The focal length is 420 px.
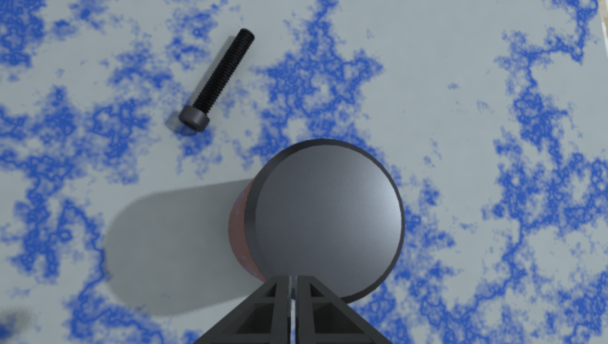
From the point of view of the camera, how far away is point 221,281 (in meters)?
0.27

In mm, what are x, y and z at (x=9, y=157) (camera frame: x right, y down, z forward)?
(-178, -9, 254)

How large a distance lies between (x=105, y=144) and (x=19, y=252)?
0.261ft

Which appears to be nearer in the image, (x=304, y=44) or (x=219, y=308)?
(x=219, y=308)

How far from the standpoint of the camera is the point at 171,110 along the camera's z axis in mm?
282

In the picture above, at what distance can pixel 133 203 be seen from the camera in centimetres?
26.7

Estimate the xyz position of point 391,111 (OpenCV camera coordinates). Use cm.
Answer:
(6.7, -4.6, 32.2)

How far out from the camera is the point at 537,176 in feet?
1.13

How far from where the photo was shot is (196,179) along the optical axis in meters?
0.28

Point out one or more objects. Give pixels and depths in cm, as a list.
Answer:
- bolt (216, 83): 27.9 cm
- can (320, 218): 18.1 cm

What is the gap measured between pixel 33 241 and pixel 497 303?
0.32 metres

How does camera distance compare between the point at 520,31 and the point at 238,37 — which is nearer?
the point at 238,37

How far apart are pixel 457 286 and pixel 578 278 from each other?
0.11m

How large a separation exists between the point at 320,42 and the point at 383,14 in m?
0.06

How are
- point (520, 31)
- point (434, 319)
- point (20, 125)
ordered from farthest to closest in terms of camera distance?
point (520, 31), point (434, 319), point (20, 125)

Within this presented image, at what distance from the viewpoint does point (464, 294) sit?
12.27 inches

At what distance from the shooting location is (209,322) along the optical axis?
266 millimetres

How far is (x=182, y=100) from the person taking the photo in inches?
11.22
